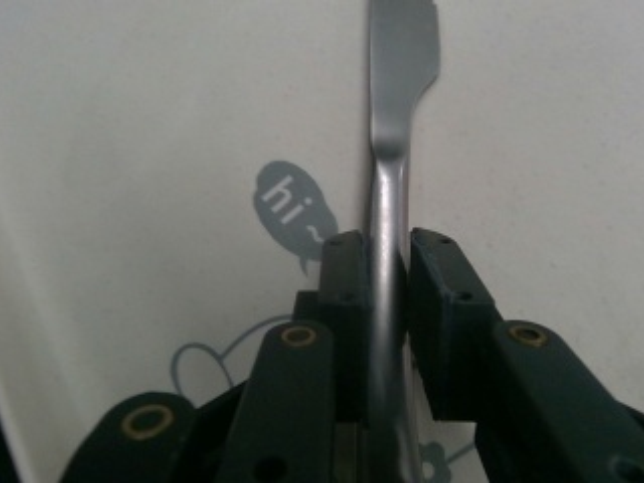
Measured from the camera, the speech bubble seen at (292, 216) is 12.0 cm away.
From the speech bubble seen at (292, 216) to the tray seen at (622, 202) it is 8.6 cm.
The distance from the camera to the spot at pixel (552, 250) is 10.8 cm.
Looking through the camera, the tray seen at (622, 202) is about 10.8 cm away.
